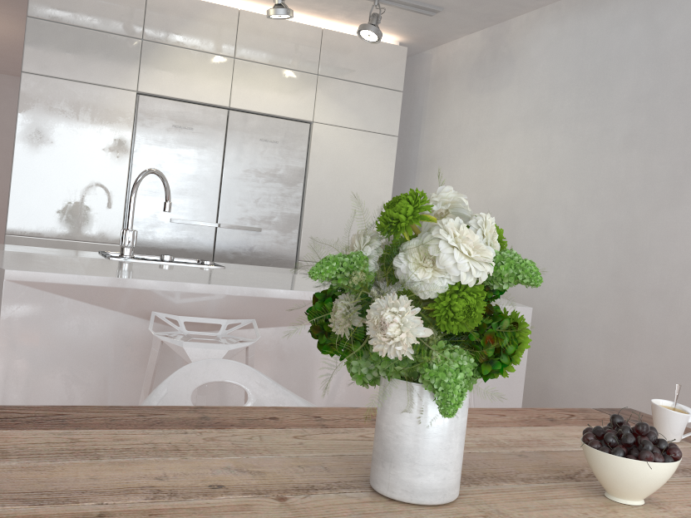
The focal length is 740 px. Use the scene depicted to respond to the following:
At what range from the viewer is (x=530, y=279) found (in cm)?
99

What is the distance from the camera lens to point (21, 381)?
245 centimetres

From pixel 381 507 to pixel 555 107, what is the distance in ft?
11.1

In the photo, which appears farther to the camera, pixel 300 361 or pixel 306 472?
pixel 300 361

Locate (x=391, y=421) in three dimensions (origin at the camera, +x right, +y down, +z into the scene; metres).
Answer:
(0.06, 0.23, 1.03)

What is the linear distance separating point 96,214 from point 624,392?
3.02 m

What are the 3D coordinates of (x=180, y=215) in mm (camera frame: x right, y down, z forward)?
(-1013, -266, 4525)

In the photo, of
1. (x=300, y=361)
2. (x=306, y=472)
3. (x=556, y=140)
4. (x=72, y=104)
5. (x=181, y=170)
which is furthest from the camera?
(x=181, y=170)

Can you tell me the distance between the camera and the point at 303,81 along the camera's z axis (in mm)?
4772

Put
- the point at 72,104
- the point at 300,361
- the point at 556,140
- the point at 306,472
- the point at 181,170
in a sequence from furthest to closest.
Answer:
the point at 181,170 > the point at 72,104 > the point at 556,140 > the point at 300,361 > the point at 306,472

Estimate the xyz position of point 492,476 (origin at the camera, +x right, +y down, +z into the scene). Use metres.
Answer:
(0.24, 0.35, 1.19)

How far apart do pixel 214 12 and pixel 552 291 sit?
2.61 meters

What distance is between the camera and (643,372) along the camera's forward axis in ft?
10.8

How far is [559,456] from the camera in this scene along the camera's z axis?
1.36 m

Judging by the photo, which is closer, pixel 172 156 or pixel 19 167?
pixel 19 167

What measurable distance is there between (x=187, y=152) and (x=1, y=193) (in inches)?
186

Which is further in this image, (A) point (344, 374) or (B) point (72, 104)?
(B) point (72, 104)

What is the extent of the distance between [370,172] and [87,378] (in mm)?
2853

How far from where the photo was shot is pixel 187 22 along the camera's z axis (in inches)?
175

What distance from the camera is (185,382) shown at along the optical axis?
1991 mm

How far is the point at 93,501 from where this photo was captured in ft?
2.99

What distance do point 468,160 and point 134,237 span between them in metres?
2.41

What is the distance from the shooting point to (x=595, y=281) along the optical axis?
3609 mm
